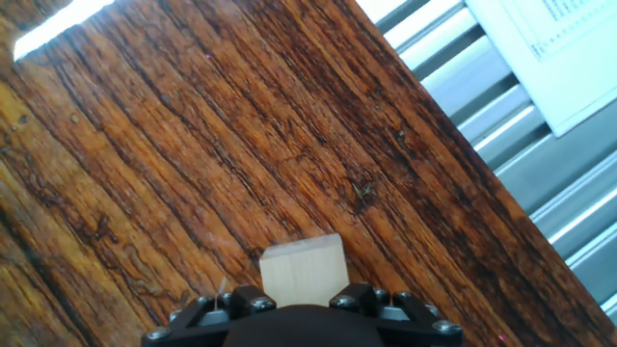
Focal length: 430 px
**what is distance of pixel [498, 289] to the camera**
290 millimetres

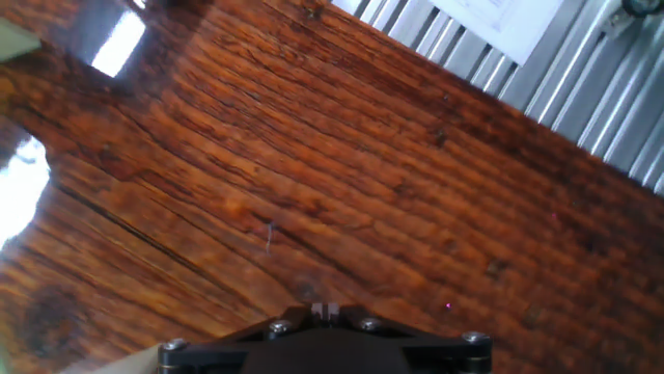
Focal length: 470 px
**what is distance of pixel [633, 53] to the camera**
601 millimetres

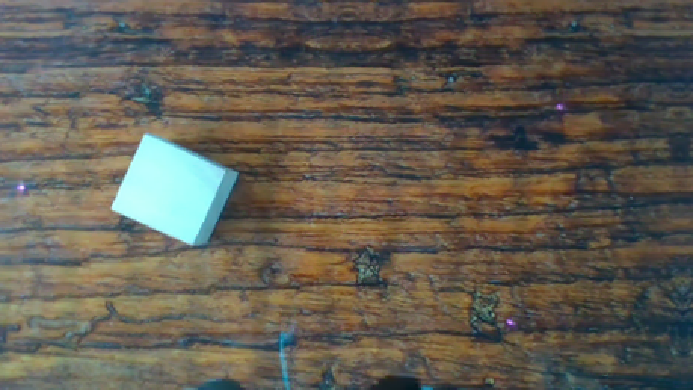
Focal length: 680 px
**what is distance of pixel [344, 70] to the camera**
432 millimetres

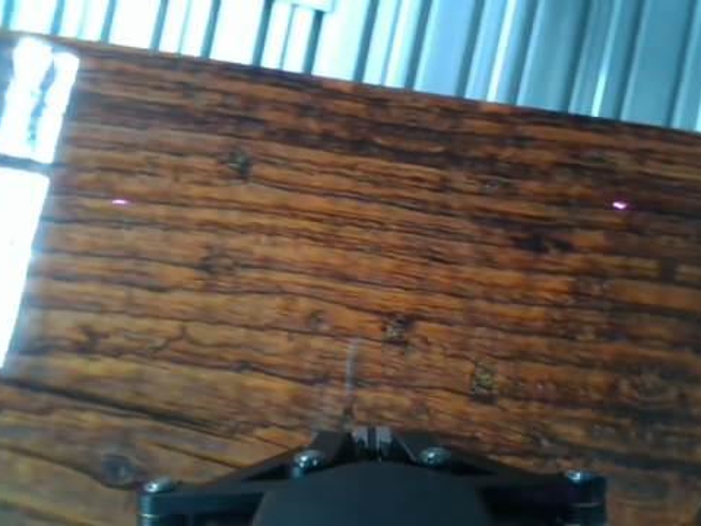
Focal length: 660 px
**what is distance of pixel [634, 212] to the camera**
490 millimetres

